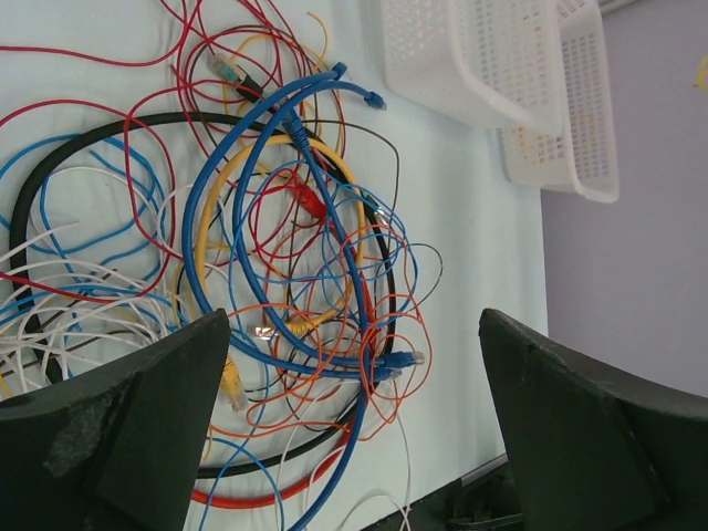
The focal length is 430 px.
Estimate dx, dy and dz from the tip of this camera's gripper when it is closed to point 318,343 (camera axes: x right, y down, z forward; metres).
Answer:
(-0.028, 0.039, 0.179)

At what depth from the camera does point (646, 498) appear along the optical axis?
0.215ft

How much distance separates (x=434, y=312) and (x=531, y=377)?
1.235 ft

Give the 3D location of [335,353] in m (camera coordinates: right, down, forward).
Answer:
(-0.018, 0.070, 0.359)

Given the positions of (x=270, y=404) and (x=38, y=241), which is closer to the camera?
(x=38, y=241)

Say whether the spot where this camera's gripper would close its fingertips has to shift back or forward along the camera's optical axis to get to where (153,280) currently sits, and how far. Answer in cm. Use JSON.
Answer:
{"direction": "forward", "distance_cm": 11.0}

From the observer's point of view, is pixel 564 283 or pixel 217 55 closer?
pixel 217 55

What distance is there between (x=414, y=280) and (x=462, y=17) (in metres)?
0.383

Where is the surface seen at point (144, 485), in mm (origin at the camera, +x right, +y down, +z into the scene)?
(-45, 46, 90)

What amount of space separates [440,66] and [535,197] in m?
0.423

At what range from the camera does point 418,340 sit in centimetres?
45.5

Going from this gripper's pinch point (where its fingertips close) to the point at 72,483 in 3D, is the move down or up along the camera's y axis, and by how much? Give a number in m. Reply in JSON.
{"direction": "down", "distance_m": 0.017}

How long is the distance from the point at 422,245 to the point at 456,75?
0.176 meters

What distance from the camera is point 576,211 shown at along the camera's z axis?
0.780 metres

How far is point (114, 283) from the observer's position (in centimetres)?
24.4

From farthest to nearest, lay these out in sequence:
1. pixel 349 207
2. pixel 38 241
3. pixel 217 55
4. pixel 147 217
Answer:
pixel 349 207 > pixel 217 55 > pixel 147 217 > pixel 38 241

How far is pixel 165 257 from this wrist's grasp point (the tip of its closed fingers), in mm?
166

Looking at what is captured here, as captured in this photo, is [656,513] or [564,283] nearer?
[656,513]

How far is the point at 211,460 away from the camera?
278mm

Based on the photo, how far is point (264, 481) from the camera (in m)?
0.306

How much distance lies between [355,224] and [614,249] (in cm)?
56.2

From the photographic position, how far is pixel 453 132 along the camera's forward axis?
0.536 metres

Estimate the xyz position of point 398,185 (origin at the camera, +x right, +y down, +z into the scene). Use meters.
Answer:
(0.042, -0.086, 0.448)

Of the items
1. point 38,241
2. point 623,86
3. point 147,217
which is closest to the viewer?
point 38,241

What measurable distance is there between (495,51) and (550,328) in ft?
1.616

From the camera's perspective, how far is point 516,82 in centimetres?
55.4

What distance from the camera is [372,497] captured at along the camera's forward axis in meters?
0.386
